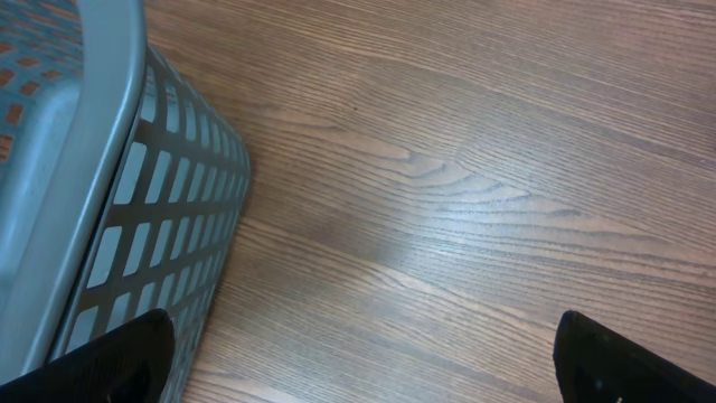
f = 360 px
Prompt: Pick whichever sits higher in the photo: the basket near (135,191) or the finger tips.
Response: In the photo, the basket near (135,191) appears higher than the finger tips.

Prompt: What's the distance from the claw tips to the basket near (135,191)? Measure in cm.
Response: 12.9 cm, roughly.

